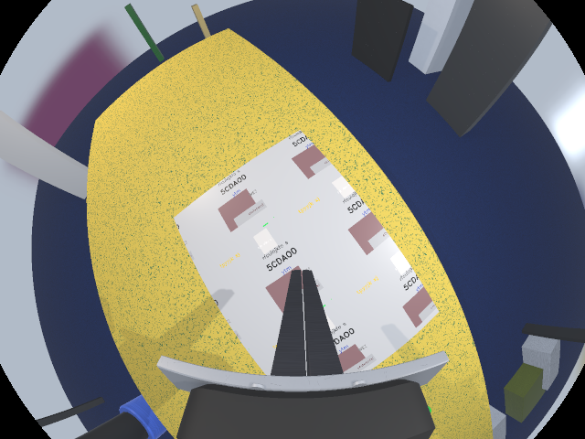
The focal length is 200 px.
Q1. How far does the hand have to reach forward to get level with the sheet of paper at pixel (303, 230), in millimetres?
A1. approx. 93 millimeters

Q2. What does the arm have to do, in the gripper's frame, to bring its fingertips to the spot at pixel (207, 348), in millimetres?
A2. 110 millimeters to the left, 139 millimeters down and 17 millimeters forward

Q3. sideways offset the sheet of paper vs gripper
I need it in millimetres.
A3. 5 millimeters to the right

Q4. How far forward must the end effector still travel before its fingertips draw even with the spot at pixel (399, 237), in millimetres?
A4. approx. 80 millimeters

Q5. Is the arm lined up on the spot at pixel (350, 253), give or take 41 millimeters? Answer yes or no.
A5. no

